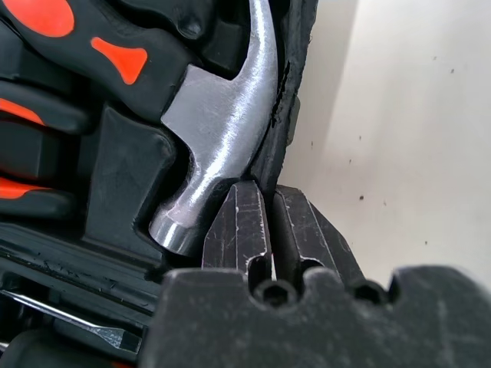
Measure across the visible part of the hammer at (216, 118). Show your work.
True size ≈ 8.4 cm
Opposite edges: (153, 238), (271, 17)
Size in pixels = √((271 - 153)² + (238 - 17)²) = 251 px
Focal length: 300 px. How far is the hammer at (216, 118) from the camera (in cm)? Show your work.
Depth = focal length · true size / size in pixels = 300 · 8.4 / 251 = 10.0 cm
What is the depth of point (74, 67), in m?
0.11
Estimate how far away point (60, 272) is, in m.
0.12
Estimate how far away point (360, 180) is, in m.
0.15
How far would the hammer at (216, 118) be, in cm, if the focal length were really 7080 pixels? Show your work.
Depth = focal length · true size / size in pixels = 7080 · 8.4 / 251 = 236.9 cm
